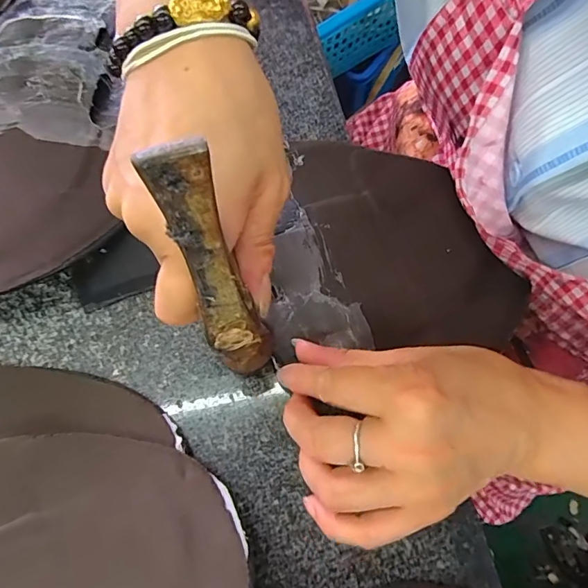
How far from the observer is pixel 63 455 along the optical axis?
22.4 centimetres

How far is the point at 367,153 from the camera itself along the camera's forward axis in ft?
0.97

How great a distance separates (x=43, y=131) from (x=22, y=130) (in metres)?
0.01

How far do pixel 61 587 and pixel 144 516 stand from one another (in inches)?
1.67

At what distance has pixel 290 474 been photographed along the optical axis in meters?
0.23

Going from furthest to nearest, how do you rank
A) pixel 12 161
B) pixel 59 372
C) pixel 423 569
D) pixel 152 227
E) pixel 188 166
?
pixel 12 161
pixel 59 372
pixel 423 569
pixel 152 227
pixel 188 166

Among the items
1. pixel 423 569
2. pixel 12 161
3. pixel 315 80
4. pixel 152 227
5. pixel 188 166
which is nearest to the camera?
pixel 188 166

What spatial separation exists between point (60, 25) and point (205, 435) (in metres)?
0.30

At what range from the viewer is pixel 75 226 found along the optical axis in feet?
0.87

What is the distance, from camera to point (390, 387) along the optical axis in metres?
0.19

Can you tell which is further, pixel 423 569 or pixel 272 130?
pixel 423 569

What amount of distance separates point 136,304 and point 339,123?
7.16 inches

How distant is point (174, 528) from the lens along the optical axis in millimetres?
207

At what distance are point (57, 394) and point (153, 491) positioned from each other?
0.258ft

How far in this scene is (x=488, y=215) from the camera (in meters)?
0.24

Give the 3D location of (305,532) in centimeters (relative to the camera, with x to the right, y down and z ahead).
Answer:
(0.6, 11.8, 22.5)

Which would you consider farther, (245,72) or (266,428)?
(266,428)

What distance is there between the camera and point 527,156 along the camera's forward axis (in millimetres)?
200

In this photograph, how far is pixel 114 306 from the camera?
0.27 meters

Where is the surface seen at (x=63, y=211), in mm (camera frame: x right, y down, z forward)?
(-136, -49, 268)

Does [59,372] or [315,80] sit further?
[315,80]

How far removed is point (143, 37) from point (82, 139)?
0.14 meters

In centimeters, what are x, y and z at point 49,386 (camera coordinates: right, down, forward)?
(-13.4, 5.1, 24.9)
